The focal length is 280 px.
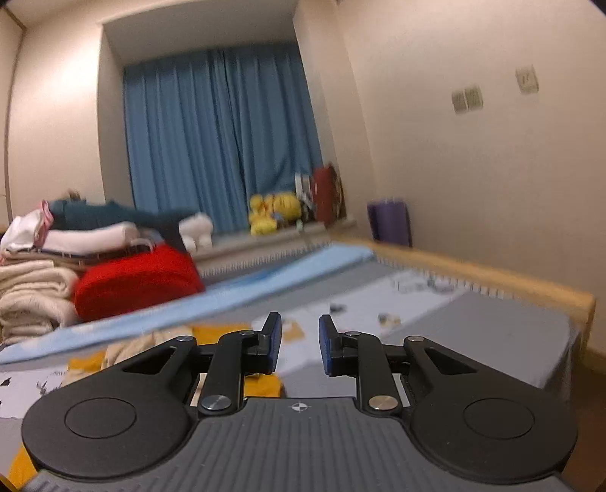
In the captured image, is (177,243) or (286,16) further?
(286,16)

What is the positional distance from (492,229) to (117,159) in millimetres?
2303

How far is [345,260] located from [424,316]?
1.927ft

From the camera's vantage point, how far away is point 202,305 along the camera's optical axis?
1.038 meters

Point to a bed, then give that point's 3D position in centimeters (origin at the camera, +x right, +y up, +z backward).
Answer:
[492, 326], at (45.9, -17.2, -54.6)

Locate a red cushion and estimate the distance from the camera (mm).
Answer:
[136,280], 976 mm

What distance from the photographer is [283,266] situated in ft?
4.402

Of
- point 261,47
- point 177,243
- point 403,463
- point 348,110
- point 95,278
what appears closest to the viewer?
point 403,463

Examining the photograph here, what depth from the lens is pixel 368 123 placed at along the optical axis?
5.541 feet

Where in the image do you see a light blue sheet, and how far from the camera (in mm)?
(235,295), 1098 mm

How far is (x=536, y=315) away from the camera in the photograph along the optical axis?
1.683 ft

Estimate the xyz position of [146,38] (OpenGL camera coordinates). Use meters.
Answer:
(-1.225, 1.704, -1.486)

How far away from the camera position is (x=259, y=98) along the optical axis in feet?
7.111

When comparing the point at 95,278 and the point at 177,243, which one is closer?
the point at 95,278

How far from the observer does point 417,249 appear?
1556 millimetres

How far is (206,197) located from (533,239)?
219.0 cm

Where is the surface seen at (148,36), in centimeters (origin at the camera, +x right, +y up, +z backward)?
(-119.8, 171.1, -147.8)

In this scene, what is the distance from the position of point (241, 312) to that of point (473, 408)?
977 mm

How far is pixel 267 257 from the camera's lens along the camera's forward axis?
5.407ft

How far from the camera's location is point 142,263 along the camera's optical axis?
103.5cm
